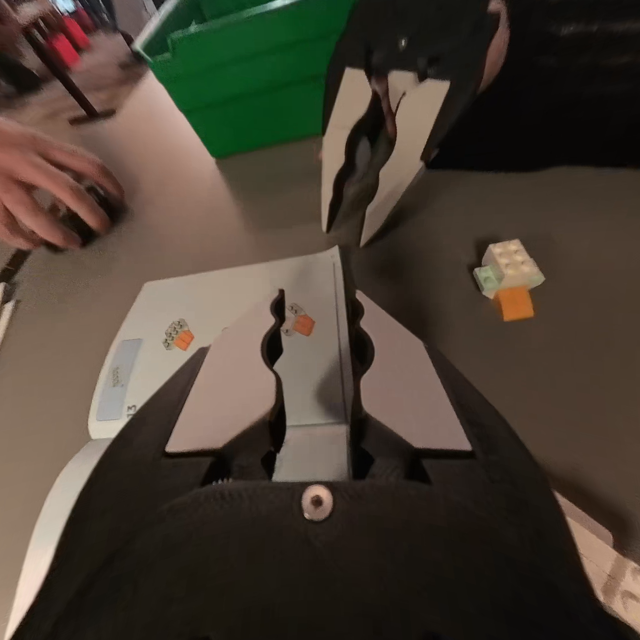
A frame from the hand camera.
Operator: i need the depth for the open instruction booklet @ column 207, row 311
Give it in m. Use a full sentence.
Robot: The distance between the lens and the open instruction booklet @ column 207, row 311 is 0.202 m.
Operator: What's the depth of point column 614, row 69 in this frame (m)? Use a full sentence.
Robot: Looking through the camera, point column 614, row 69 is about 0.154 m away.
Operator: From where this photo was taken, how far away is the grey table @ column 533, row 387 (m)? Use a full sentence.
Robot: The z-distance from the camera to the grey table @ column 533, row 387 is 0.139 m.
